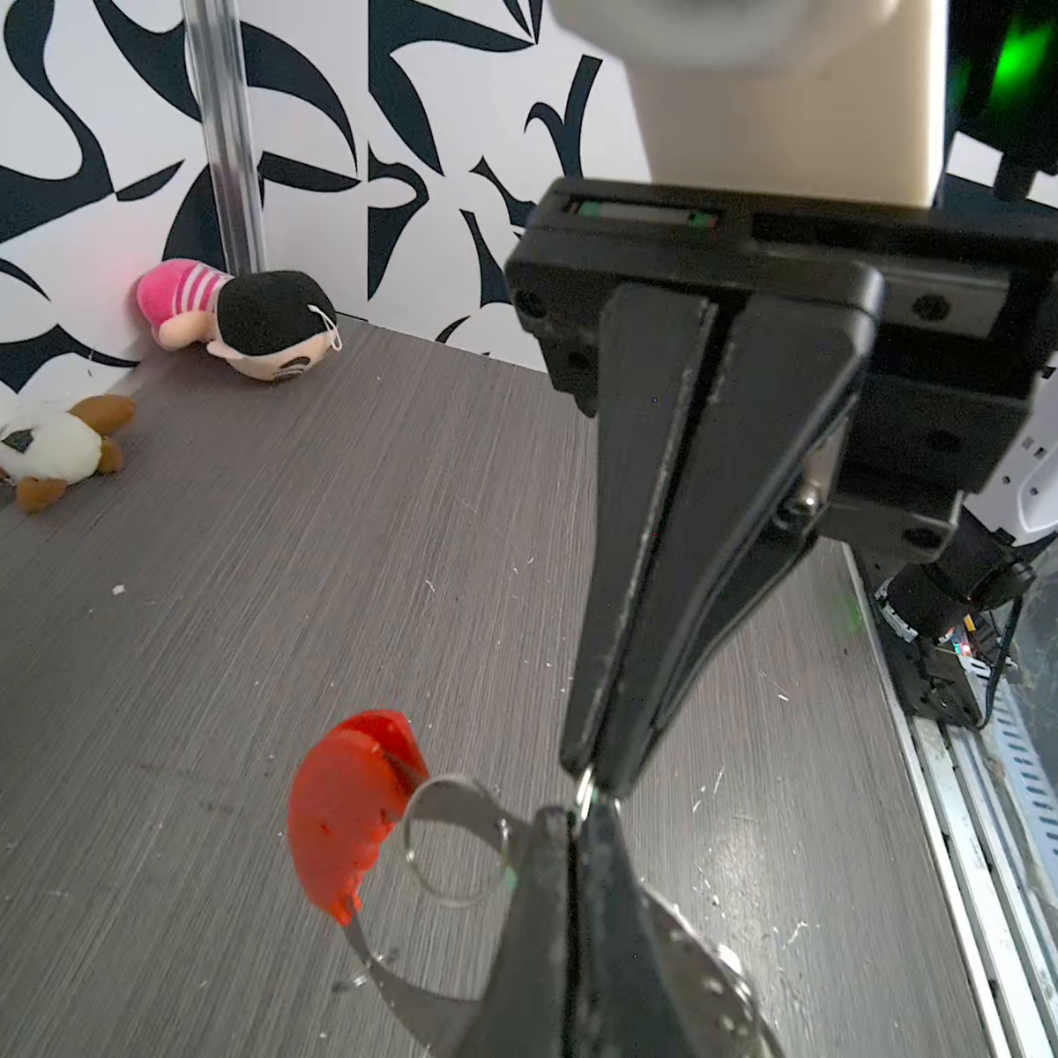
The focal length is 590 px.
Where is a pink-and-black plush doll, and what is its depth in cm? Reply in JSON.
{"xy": [264, 321], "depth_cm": 53.7}
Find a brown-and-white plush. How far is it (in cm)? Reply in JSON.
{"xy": [52, 446], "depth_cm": 44.1}
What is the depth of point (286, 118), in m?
0.635
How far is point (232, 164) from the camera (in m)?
0.646
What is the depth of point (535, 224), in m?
0.121
